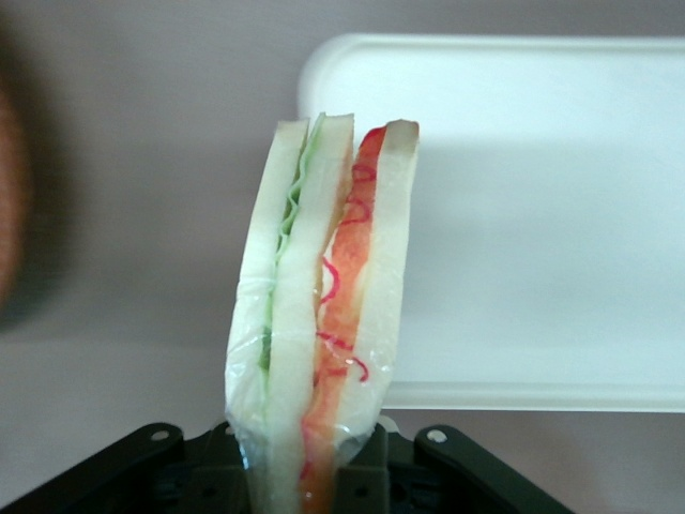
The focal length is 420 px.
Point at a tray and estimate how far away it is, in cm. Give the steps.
Location: (546, 278)
Edges: (491, 38), (491, 408)
Span in pixels = 408 - 38 = 370 px
True span ≈ 27.3 cm
Depth = focal length · true span / span in pixels = 420 · 27.3 / 370 = 31.0 cm
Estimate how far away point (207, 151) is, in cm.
26.6
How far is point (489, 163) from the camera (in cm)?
26.7
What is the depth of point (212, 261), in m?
0.296
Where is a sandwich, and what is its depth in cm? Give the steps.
Location: (315, 327)
Edges: (235, 306), (399, 323)
Span in pixels = √((399 - 235)² + (323 - 306)²) = 165 px
True span ≈ 4.5 cm
Depth = focal length · true span / span in pixels = 420 · 4.5 / 165 = 11.5 cm
